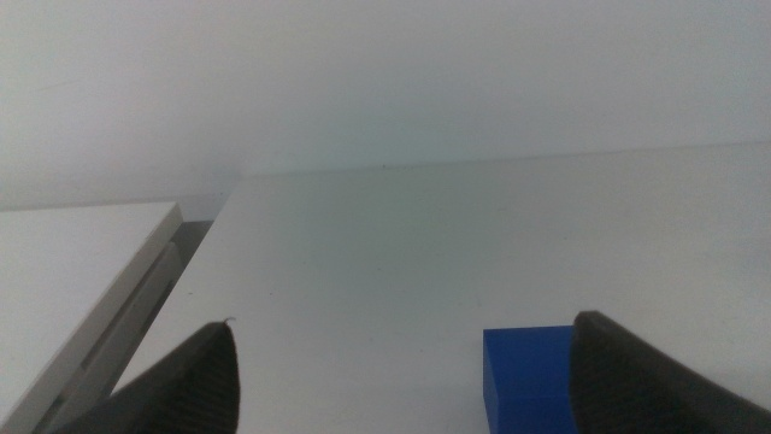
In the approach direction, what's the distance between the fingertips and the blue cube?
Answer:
Approximately 128 mm
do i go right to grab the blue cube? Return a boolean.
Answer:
True
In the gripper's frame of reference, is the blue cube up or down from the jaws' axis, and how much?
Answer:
Down: 101 mm
